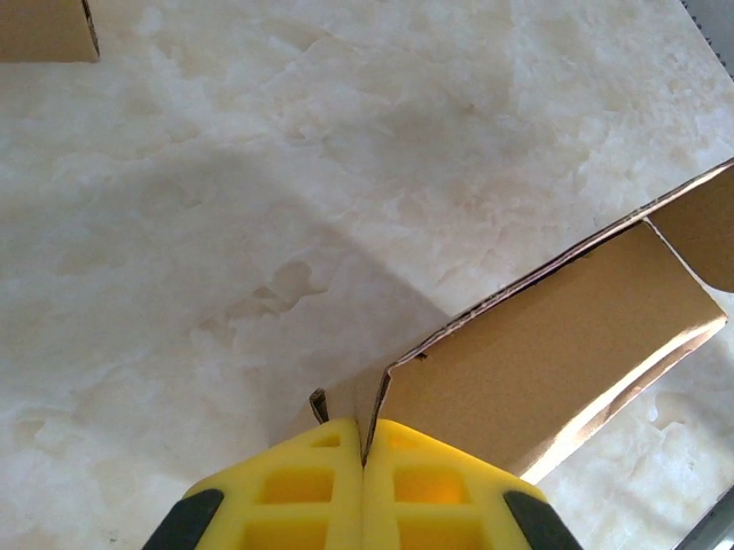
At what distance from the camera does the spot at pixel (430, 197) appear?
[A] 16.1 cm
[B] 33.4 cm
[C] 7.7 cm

B

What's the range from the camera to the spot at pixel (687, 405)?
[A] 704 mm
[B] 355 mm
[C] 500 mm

B

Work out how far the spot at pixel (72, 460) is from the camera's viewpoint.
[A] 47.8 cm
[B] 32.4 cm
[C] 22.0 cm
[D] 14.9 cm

C

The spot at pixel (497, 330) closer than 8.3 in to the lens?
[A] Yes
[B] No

A

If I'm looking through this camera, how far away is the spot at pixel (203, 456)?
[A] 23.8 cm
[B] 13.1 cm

A

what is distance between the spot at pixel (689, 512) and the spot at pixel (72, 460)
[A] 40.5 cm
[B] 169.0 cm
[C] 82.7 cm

A

